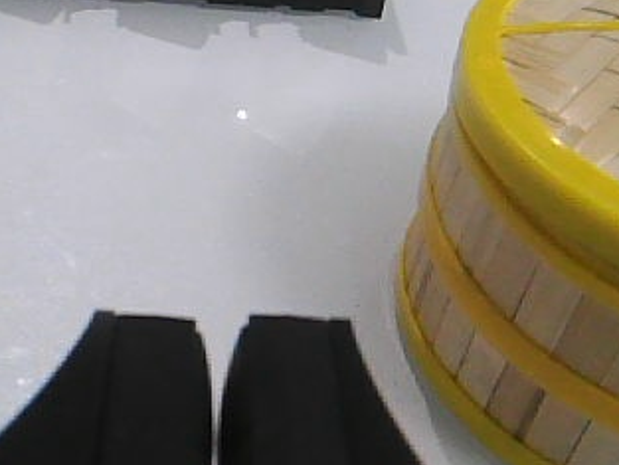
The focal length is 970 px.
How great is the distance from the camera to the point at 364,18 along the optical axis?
0.667 metres

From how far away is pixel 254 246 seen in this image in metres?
0.485

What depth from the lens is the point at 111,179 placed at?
19.80 inches

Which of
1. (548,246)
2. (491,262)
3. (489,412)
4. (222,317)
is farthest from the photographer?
(222,317)

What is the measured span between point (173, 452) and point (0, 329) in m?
0.353

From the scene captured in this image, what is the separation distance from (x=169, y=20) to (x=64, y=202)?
191mm

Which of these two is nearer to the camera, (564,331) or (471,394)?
(564,331)

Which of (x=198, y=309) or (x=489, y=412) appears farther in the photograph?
(x=198, y=309)

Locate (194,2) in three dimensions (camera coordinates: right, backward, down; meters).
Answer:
(-0.077, -0.646, -0.156)

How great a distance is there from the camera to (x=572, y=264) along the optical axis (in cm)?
34.2

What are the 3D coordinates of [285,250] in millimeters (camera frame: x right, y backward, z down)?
(-12, -488, 9)

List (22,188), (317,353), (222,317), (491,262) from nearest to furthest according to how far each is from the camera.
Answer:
(317,353), (491,262), (222,317), (22,188)

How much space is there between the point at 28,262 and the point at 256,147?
6.01 inches

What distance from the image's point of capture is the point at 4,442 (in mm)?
87

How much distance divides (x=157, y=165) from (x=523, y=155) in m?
0.237

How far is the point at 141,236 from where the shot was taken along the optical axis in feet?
1.565

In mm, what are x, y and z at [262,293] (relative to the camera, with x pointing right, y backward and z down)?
(-23, -463, 29)

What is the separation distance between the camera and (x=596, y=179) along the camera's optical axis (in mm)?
330

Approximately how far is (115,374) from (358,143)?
1.536 feet

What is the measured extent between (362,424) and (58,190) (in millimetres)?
416

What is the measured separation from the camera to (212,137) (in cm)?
54.4

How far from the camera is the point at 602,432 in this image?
0.379m

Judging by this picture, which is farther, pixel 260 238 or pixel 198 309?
pixel 260 238
